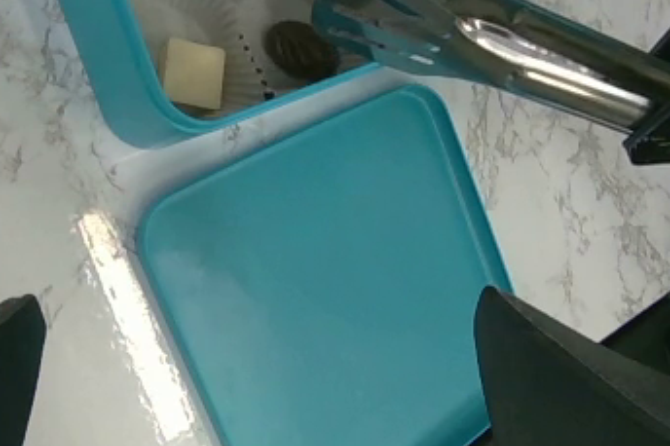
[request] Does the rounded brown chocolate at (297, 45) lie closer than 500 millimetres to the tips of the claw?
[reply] yes
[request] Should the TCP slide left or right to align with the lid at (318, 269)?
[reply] right
